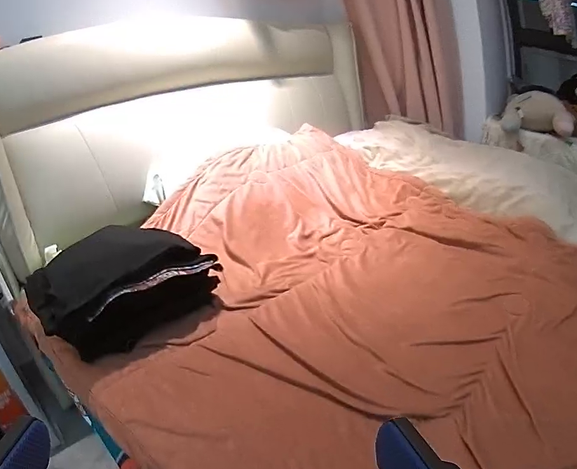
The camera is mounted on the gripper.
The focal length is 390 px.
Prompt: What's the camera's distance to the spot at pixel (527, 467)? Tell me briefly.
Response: 369mm or so.

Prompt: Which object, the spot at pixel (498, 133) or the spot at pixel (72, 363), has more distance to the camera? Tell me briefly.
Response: The more distant is the spot at pixel (498, 133).

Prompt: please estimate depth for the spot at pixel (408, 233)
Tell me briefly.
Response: I'd estimate 999mm.

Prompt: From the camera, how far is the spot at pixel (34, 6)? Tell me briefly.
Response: About 985mm.

